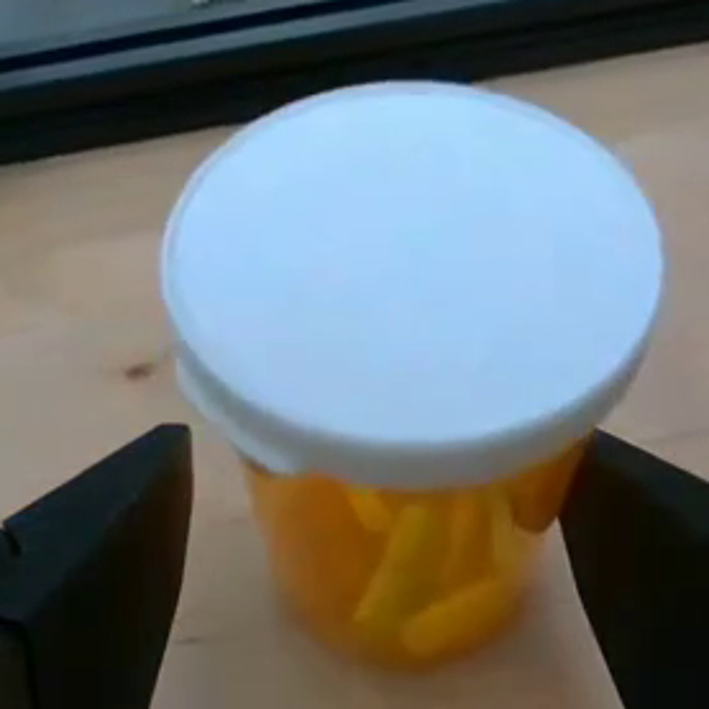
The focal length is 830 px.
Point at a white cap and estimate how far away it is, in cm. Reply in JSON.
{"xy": [415, 259], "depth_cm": 8.3}
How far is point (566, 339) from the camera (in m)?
0.077
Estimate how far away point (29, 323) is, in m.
0.168
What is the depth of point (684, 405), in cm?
14.1
